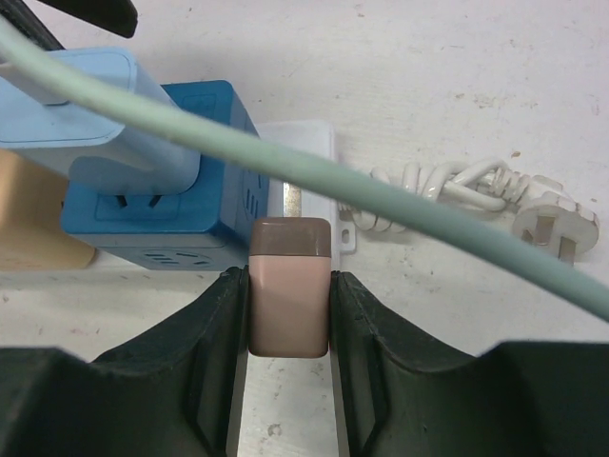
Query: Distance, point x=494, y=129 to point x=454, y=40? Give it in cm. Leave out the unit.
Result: 6.5
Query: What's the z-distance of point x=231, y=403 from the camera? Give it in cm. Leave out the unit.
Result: 11.4
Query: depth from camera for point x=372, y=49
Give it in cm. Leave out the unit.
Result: 25.5
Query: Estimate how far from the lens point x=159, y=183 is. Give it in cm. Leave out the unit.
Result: 12.9
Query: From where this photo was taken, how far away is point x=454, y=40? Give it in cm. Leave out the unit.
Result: 24.8
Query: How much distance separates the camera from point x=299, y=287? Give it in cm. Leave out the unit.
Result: 12.8
